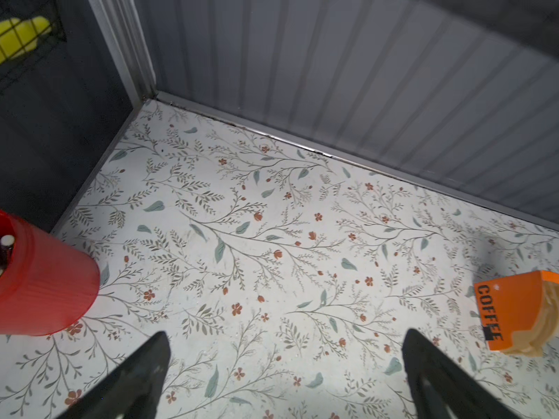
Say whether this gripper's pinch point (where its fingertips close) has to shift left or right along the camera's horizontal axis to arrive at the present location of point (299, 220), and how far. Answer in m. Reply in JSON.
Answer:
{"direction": "right", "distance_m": 0.036}

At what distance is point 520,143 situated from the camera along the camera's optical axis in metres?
0.450

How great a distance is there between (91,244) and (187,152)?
0.691ft

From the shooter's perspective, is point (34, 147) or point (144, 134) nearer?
point (34, 147)

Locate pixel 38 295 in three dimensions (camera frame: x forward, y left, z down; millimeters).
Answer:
(240, 239, 80)

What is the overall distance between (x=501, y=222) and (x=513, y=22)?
41.2 cm

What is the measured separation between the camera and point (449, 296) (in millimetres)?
439

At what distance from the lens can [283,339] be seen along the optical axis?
0.358 metres

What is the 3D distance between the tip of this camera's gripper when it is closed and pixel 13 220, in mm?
276

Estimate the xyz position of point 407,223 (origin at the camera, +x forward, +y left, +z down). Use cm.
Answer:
(49.3, -27.2, 2.7)

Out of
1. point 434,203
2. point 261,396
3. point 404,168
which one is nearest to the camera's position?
point 261,396

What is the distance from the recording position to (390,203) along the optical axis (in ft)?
1.659

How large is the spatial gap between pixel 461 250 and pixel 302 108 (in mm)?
438

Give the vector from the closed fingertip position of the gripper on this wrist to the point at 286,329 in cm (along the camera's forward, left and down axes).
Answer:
(27.0, -1.0, 12.3)

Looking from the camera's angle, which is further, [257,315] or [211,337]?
[257,315]

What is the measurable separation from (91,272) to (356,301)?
402mm

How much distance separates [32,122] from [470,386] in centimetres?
48.3

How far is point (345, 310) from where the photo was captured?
0.393 metres

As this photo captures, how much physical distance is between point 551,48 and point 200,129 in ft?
1.879

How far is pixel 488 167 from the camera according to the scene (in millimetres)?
513

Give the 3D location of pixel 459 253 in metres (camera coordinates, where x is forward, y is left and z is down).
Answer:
(0.485, -0.379, 0.087)

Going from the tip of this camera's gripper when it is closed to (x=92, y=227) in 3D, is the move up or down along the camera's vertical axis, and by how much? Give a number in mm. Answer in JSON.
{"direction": "up", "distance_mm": 25}

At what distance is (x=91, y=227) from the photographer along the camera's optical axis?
37.3 centimetres

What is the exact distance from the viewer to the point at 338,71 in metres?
0.417

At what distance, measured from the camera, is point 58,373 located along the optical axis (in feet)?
0.975

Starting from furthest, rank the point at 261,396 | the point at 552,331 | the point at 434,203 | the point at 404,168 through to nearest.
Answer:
the point at 404,168, the point at 434,203, the point at 552,331, the point at 261,396
